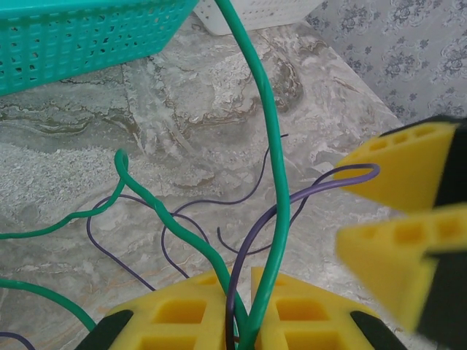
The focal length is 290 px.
1. fingertips—the teal basket at (x=54, y=40) distance?
19 cm
2. Along the gripper's own up/down axis, how far is the white basket at (x=257, y=14) from the gripper's pointing line?
up: 10 cm
3. Would the gripper have to move left or right to meet the white basket at (x=257, y=14)?
right
